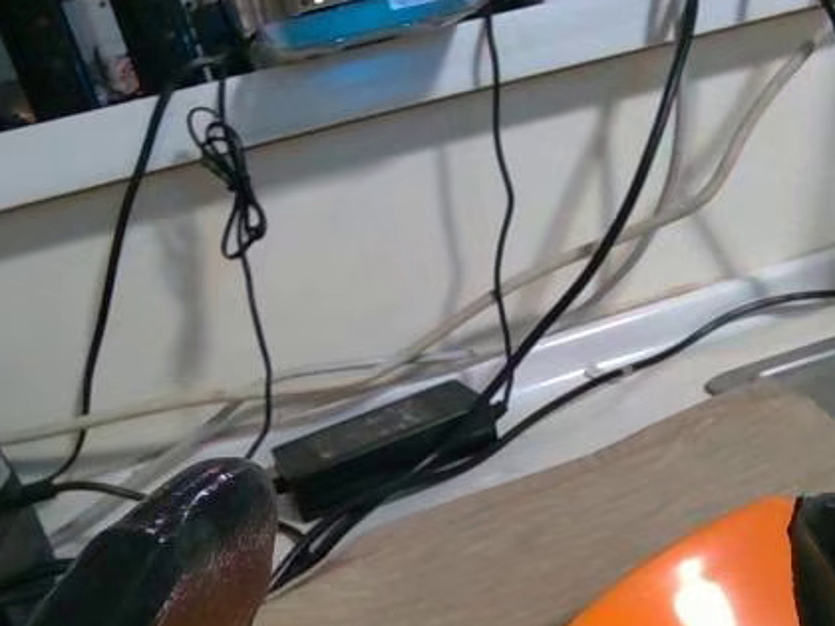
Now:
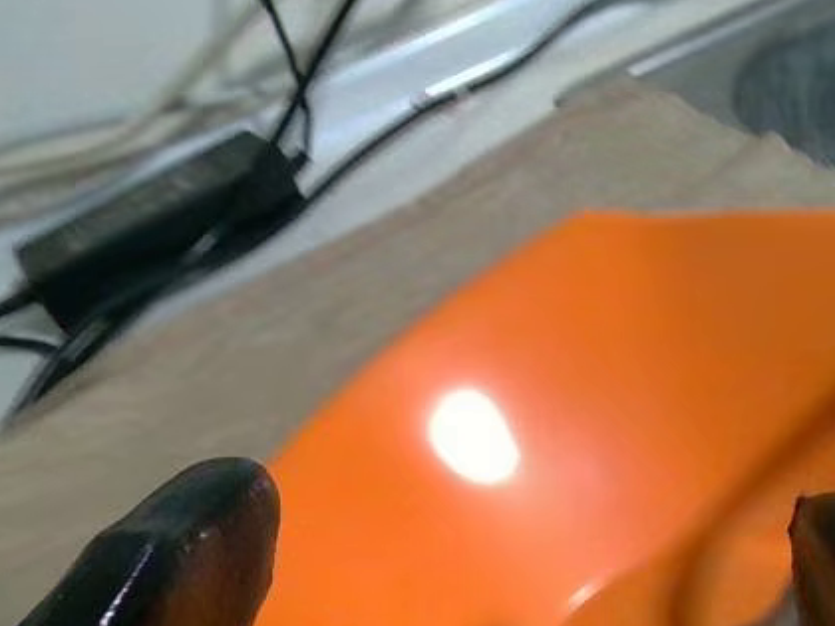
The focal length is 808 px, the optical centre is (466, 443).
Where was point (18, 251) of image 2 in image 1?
[274, 451]
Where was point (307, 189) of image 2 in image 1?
[501, 431]
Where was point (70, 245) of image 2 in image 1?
[320, 453]
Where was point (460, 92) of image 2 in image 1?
[626, 370]
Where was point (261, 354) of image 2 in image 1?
[474, 560]
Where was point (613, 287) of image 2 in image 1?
[788, 549]
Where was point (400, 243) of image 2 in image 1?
[583, 486]
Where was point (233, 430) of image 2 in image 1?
[456, 616]
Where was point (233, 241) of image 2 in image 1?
[442, 465]
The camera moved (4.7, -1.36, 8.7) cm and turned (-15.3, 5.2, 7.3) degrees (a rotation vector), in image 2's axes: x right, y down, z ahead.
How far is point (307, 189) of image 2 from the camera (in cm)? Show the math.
Same point in image 1: (501, 431)
Lens distortion: small
Without the rotation = (501, 431) rotated by (15.3, -5.2, -7.3) degrees = (411, 210)
Disparity in x = 411 − 307 = 104 px
Pixels from centre = 411 − 466 = -55 px
Depth = (focal length × move right − pixels from centre × move ahead) ÷ disparity = (808 × 4.7 − (-55) × 8.7) ÷ 104 = (3797.6 − (-478.5)) ÷ 104 = 4276.1 ÷ 104 = 41.1 cm
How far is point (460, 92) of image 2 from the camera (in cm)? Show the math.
Same point in image 1: (626, 370)
Lens distortion: small
Without the rotation = (626, 370) rotated by (15.3, -5.2, -7.3) degrees = (533, 128)
Disparity in x = 533 − 460 = 73 px
Pixels from centre = 533 − 466 = 67 px
Depth = (focal length × move right − pixels from centre × move ahead) ÷ disparity = (808 × 4.7 − 67 × 8.7) ÷ 73 = (3797.6 − 582.9) ÷ 73 = 3214.7 ÷ 73 = 44.0 cm
